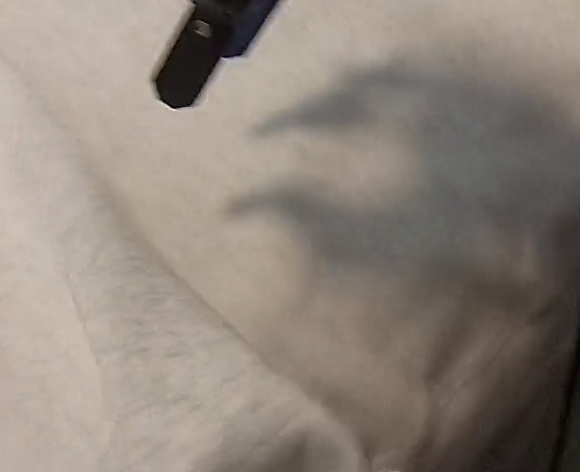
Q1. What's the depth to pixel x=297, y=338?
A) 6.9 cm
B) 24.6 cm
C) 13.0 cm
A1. B

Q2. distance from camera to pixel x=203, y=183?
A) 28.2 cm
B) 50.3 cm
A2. A

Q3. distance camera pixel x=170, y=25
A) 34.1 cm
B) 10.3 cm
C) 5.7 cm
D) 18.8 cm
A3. A

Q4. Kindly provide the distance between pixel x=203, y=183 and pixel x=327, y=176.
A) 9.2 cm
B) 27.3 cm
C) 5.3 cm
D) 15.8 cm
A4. C

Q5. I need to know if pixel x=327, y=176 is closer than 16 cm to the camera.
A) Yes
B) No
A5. B

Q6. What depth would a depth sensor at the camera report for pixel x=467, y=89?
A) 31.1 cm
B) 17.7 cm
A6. A

